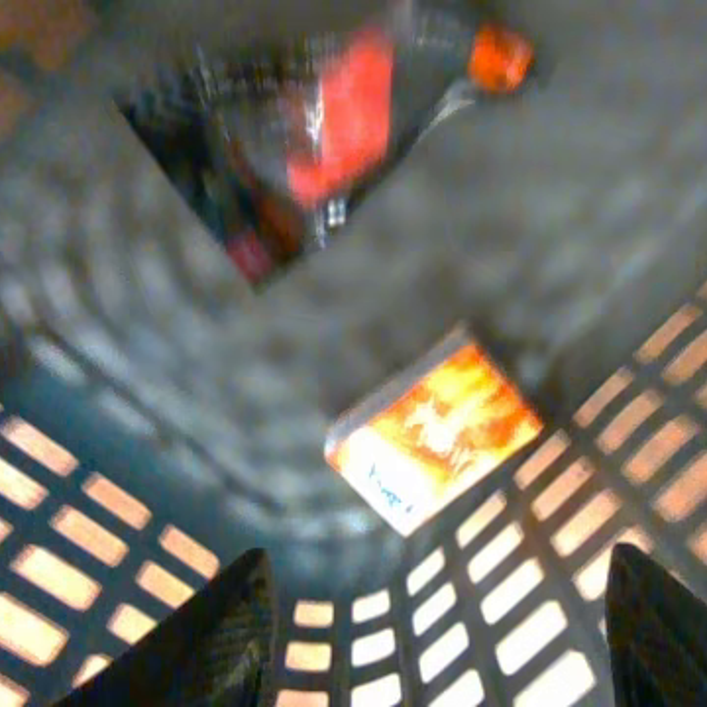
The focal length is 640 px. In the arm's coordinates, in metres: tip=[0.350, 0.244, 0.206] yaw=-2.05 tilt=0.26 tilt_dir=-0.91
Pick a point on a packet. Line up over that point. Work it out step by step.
Packet: at (275, 126)
Spot straight below the gripper: (396, 339)
Error right in the image ≈ -0.046 m
Error up in the image ≈ 0.086 m
Image right, in the arm's axes = (cos(yaw), sin(yaw)) = (cos(-2.05), sin(-2.05)) = (-0.461, -0.887)
Image up, in the arm's axes = (-sin(yaw), cos(yaw)) = (0.887, -0.461)
Move = error right × image right + error up × image up = -0.046 × (-0.461, -0.887) + 0.086 × (0.887, -0.461) = (0.097, 0.001) m
New position = tip + move = (0.350, 0.244) + (0.097, 0.001) = (0.447, 0.245) m
Distance to move = √(0.097² + 0.001²) = 0.097 m
Lined up to begin with (within 0.02 m)? 0.097 ≥ 0.02, so no
